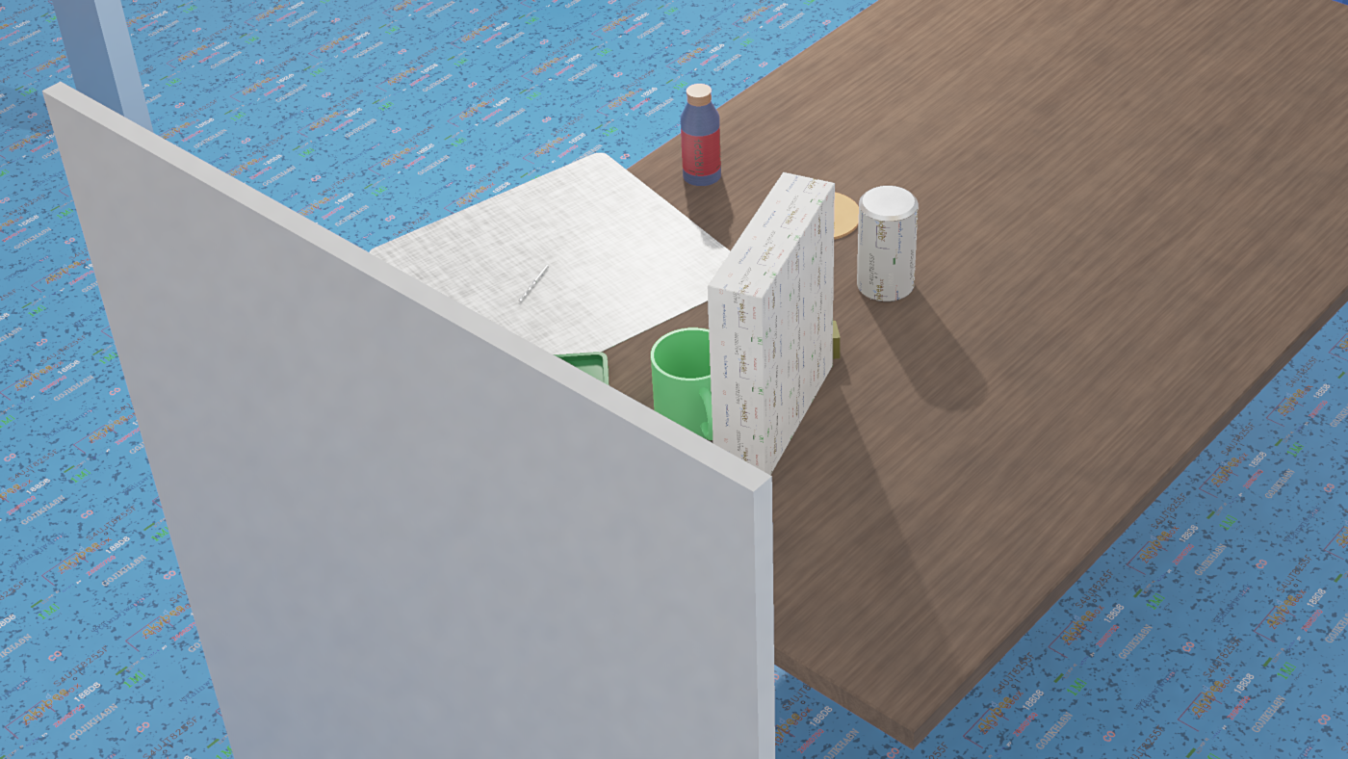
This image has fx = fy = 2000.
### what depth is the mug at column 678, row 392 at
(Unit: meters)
2.09 meters

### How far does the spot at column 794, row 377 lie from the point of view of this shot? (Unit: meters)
2.09 meters

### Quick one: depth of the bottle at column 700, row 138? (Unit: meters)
2.44 meters

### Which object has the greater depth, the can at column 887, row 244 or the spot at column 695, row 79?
the spot at column 695, row 79

